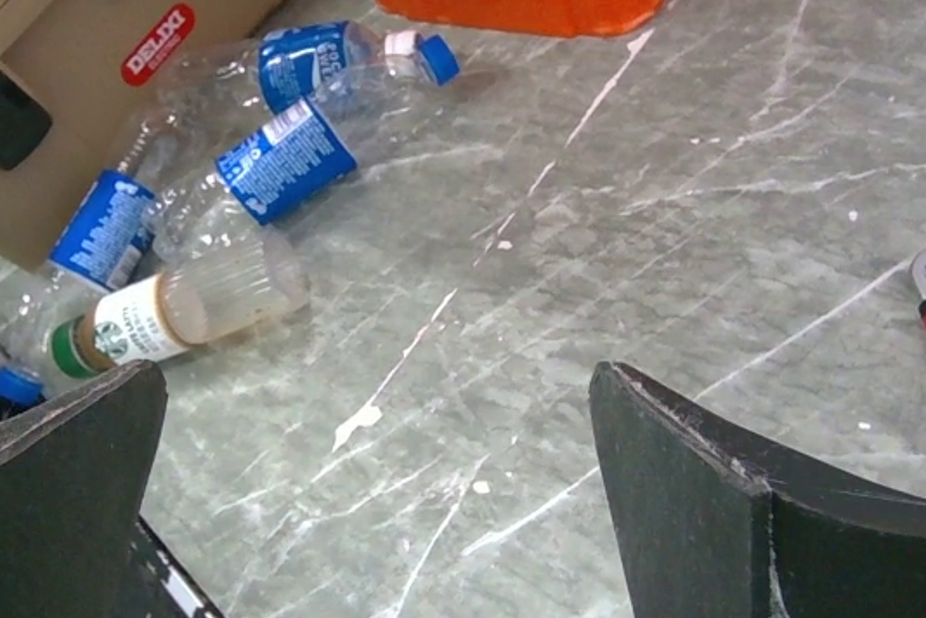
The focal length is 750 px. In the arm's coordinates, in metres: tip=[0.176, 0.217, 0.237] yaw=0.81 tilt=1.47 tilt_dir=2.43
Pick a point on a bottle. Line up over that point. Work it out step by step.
Bottle: at (344, 125)
Where the gripper would land: (610, 597)
Gap right in the picture ~ -0.138 m
Gap up in the picture ~ 0.319 m
Picture right, in the arm's axes = (cos(yaw), sin(yaw)) = (cos(0.81), sin(0.81)) = (0.689, 0.724)
Picture up, in the arm's axes = (-sin(yaw), cos(yaw)) = (-0.724, 0.689)
Move = gap right * picture right + gap up * picture up = -0.138 * (0.689, 0.724) + 0.319 * (-0.724, 0.689) = (-0.326, 0.120) m
Goal = tip + move = (0.176, 0.217) + (-0.326, 0.120) = (-0.150, 0.337) m
Length of the move = sqrt((-0.326)**2 + 0.120**2) = 0.347 m
Lined up before moving (within 0.02 m)? 0.347 >= 0.02, so no
